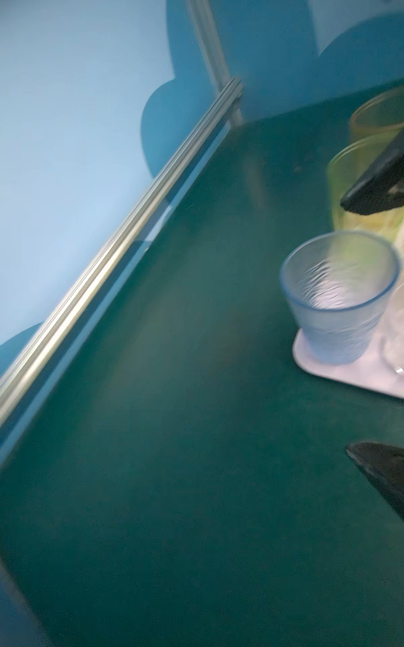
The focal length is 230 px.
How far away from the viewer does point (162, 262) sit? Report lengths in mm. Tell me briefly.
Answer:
Point (162, 262) sits about 506 mm away.
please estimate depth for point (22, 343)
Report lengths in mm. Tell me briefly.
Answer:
Close to 402 mm.
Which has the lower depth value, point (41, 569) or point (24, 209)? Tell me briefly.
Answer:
Going with point (41, 569).
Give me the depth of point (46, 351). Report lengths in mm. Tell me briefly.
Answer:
Close to 382 mm.
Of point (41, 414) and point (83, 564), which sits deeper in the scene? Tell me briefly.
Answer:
It would be point (41, 414).
